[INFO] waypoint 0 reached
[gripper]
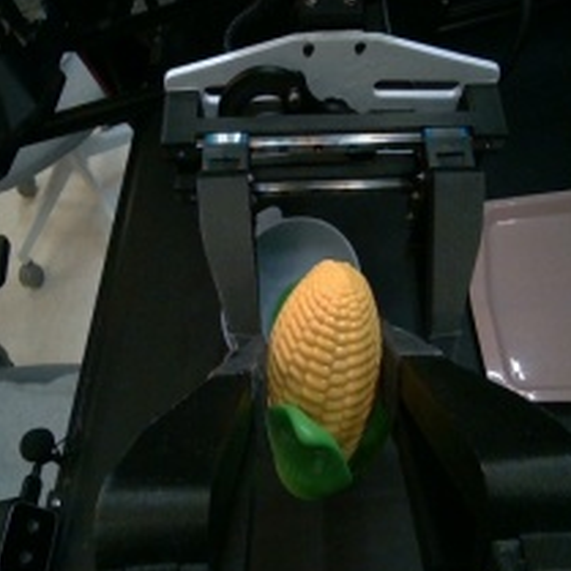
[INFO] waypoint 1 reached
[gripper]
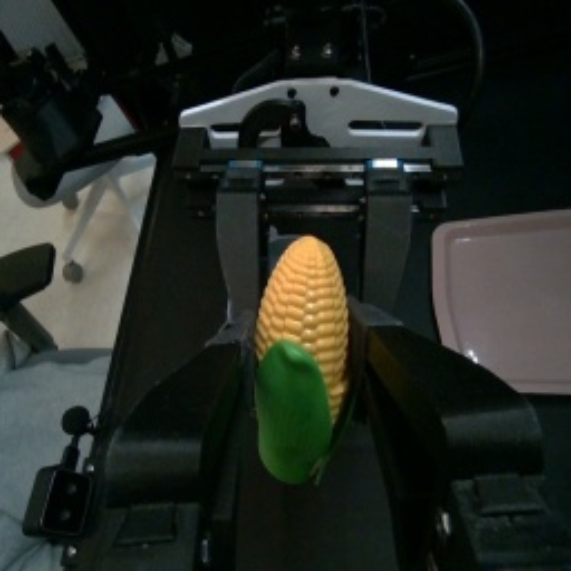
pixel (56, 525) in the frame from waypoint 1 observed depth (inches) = 13
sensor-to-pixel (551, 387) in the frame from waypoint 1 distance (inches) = 12
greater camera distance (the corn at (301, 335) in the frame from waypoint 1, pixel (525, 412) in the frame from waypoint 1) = corn at (301, 335) in the frame from waypoint 1
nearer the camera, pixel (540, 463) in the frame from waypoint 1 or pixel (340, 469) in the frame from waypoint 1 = pixel (540, 463) in the frame from waypoint 1
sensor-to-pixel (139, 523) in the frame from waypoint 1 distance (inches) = 3
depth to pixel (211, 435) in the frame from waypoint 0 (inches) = 3
